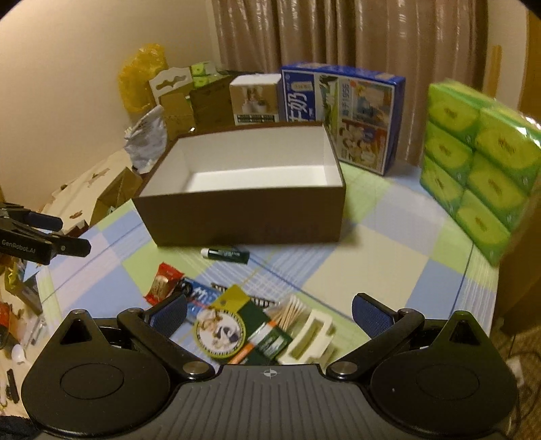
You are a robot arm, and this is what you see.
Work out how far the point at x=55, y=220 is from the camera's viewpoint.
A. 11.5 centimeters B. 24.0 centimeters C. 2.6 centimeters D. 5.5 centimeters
B
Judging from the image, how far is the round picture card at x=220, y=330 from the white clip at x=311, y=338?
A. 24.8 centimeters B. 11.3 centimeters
B
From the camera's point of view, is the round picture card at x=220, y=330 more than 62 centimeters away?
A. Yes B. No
B
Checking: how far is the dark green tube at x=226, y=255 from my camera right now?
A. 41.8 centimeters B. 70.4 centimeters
A
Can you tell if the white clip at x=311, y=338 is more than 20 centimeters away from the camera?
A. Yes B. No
A
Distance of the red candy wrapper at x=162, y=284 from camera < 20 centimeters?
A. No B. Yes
A
